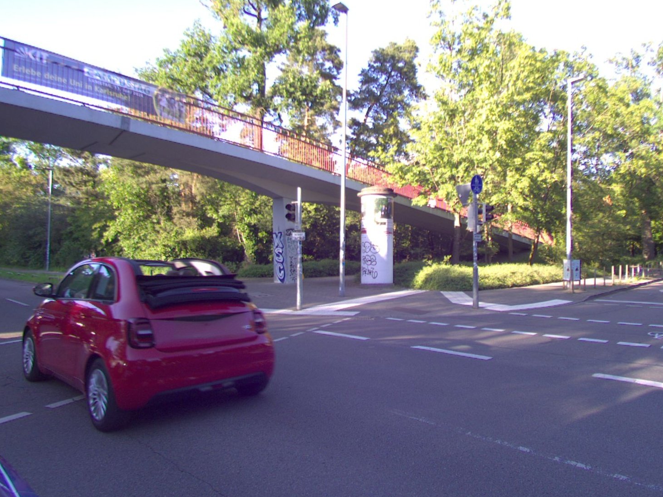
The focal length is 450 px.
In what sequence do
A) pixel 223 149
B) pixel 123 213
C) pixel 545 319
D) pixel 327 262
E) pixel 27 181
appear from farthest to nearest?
1. pixel 27 181
2. pixel 123 213
3. pixel 327 262
4. pixel 223 149
5. pixel 545 319

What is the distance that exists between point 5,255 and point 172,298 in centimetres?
6136

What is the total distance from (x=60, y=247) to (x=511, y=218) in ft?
124

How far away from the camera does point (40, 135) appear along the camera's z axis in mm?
14565

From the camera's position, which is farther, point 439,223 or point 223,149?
point 439,223

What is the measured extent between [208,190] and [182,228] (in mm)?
2986

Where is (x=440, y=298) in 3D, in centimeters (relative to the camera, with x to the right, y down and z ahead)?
(383, 170, 1563)

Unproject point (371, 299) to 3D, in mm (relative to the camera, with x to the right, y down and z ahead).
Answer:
(1362, 1695, 15334)

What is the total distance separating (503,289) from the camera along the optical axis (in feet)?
59.0

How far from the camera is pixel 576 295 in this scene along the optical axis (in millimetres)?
16106

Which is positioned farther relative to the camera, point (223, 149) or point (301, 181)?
point (301, 181)

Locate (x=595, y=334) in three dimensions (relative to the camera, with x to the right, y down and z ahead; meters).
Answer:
(5.36, 1.70, 8.87)

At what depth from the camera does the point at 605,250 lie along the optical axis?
1233 inches

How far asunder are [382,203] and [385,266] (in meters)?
2.51

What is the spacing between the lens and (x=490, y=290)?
1766cm

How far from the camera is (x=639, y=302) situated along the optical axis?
1434 centimetres

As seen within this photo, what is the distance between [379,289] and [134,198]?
1878 centimetres

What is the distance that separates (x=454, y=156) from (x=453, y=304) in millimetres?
9634

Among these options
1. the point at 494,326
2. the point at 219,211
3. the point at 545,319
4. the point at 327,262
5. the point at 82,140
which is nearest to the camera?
the point at 494,326

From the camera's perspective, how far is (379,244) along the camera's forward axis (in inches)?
724

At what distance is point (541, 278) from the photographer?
69.9ft

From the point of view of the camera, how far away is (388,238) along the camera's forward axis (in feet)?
60.9
